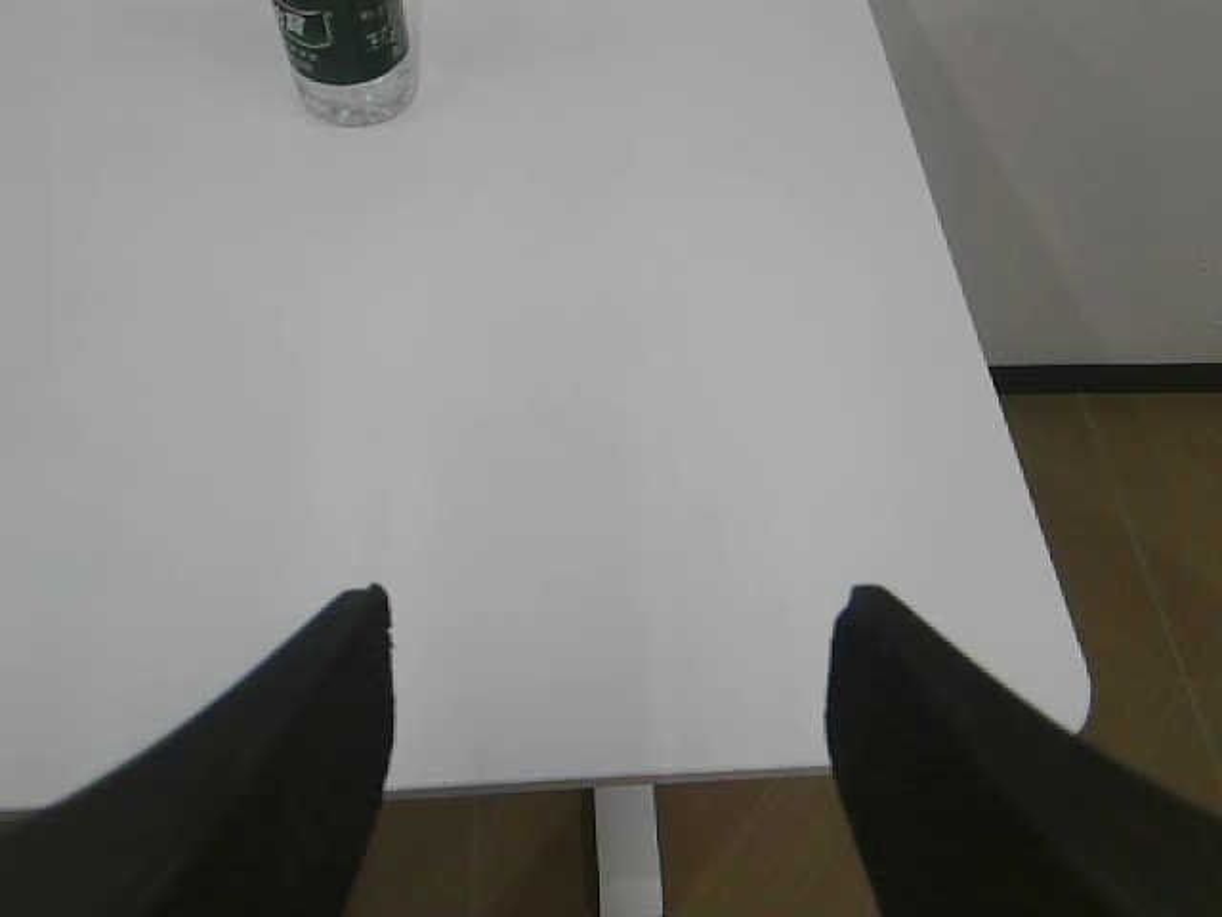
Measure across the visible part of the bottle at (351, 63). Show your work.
True span ≈ 5.7 cm
Edges: (289, 63), (417, 63)
Span in pixels = 417 - 289 = 128 px
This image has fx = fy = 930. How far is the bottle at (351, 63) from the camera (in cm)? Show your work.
Depth = focal length * true span / span in pixels = 930 * 5.7 / 128 = 41.4 cm
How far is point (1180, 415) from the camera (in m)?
1.314
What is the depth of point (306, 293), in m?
0.405
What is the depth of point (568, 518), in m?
0.357
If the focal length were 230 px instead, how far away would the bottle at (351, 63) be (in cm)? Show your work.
Depth = focal length * true span / span in pixels = 230 * 5.7 / 128 = 10.2 cm
